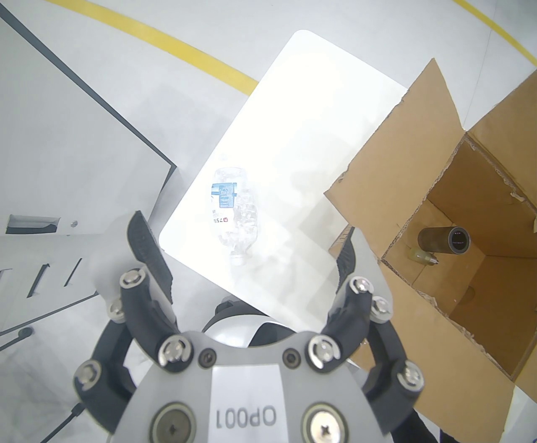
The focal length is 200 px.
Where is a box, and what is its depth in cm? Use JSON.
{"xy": [465, 316], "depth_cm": 37.1}
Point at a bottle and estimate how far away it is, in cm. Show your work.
Location: (232, 199)
Opposite edges: (212, 218), (256, 213)
Size in pixels = √((256 − 212)² + (218 − 213)²) = 44 px
True size ≈ 7.8 cm
Distance = focal length × true size ÷ size in pixels = 200 × 7.8 ÷ 44 = 35.5 cm
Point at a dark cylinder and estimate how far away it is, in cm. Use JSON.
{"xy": [446, 239], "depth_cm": 34.6}
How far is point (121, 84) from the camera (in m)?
1.040
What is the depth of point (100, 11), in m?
1.057
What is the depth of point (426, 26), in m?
1.149
